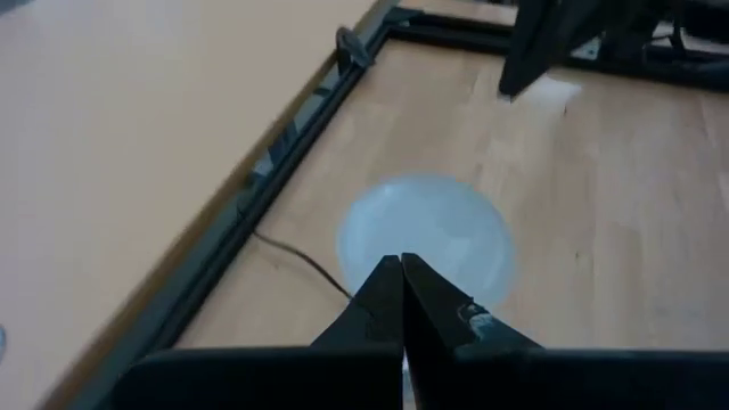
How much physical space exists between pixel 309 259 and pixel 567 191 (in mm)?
296

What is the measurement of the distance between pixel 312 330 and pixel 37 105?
1.867 feet

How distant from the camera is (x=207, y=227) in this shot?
0.423m

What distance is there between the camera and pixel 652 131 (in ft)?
1.542

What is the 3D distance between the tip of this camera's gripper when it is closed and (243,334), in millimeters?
268

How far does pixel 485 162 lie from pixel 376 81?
218mm

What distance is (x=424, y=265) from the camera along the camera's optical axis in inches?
3.81

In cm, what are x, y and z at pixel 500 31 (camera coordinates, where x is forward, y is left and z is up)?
(59.0, -21.4, 28.7)

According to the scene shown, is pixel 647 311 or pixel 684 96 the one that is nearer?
pixel 647 311

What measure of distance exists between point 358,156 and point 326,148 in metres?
0.044

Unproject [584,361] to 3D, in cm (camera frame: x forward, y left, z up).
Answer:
(3.6, -2.1, -1.5)

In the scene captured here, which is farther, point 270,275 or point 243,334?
point 270,275

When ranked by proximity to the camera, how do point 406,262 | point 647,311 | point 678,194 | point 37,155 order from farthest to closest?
point 37,155
point 678,194
point 647,311
point 406,262

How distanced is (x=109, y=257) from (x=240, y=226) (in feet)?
0.461

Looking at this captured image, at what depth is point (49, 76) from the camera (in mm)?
600

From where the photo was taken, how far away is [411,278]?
0.087 metres

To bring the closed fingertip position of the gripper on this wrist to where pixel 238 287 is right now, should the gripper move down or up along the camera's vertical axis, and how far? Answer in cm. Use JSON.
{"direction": "down", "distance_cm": 5.7}

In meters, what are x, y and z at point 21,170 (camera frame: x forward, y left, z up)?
(0.467, 0.444, 0.050)

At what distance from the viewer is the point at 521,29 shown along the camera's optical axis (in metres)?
0.201

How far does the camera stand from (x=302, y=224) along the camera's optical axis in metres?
0.400

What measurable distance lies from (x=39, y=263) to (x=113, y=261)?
79 mm

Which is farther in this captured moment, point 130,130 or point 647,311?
point 130,130

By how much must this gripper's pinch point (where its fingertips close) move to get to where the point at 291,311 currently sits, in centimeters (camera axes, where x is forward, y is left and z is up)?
(23.1, 8.1, -7.5)

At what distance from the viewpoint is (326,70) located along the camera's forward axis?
22.94 inches

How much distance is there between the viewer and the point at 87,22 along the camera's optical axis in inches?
28.16

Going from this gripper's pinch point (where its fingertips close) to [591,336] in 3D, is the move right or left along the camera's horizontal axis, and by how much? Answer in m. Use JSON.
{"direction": "right", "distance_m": 0.183}

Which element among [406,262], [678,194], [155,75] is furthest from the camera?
[155,75]
